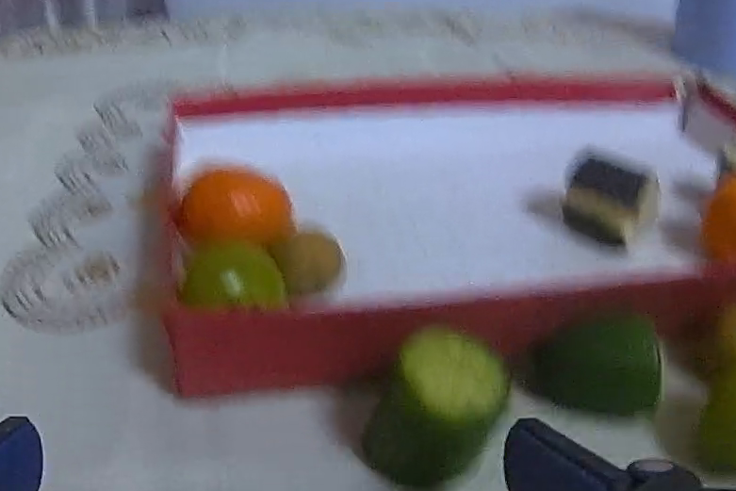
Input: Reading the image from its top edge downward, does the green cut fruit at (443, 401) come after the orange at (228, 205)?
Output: yes
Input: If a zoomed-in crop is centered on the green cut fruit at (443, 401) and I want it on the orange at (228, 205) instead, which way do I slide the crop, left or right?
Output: left
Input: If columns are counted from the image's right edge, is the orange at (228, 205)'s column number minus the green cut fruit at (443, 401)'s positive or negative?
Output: positive
